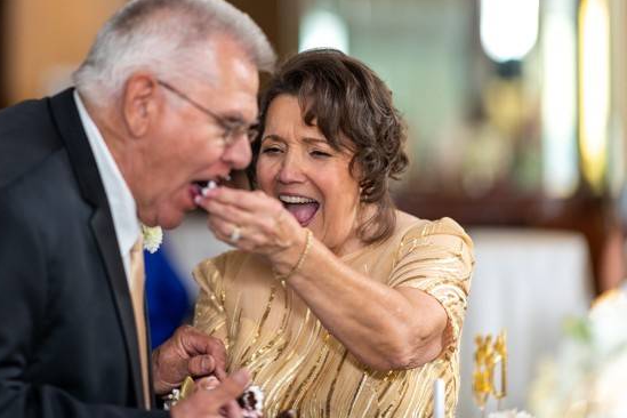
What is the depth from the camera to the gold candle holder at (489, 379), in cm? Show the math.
Opposite edges: (486, 333), (484, 417)
Real size parallel to the image plane: about 14.8 cm
Size in pixels = sqrt((486 - 484)^2 + (417 - 333)^2) = 84 px
Focal length: about 2240 px
Distance from the camera = focal length * real size / size in pixels = 2240 * 14.8 / 84 = 394.7 cm
